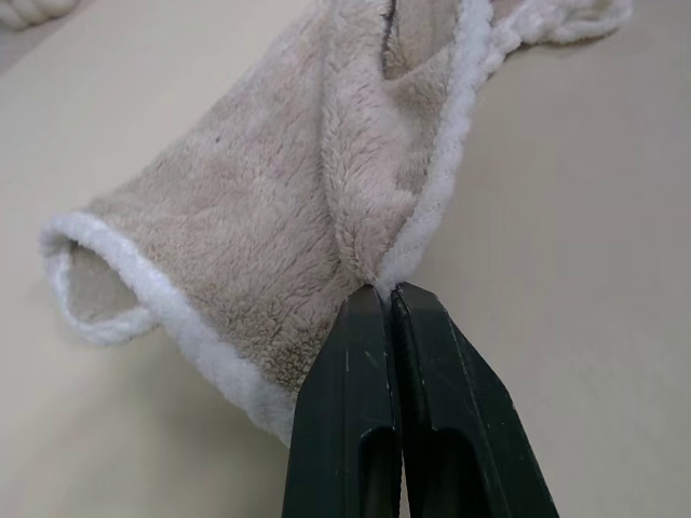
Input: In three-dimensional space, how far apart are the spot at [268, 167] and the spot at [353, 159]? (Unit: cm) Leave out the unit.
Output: 4.0
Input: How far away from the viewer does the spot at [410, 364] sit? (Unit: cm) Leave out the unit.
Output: 6.9
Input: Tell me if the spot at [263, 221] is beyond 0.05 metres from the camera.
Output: Yes.
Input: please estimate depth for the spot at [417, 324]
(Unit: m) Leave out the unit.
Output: 0.075
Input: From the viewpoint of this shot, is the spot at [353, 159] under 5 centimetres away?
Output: No.
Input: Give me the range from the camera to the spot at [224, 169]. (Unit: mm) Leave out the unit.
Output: 150
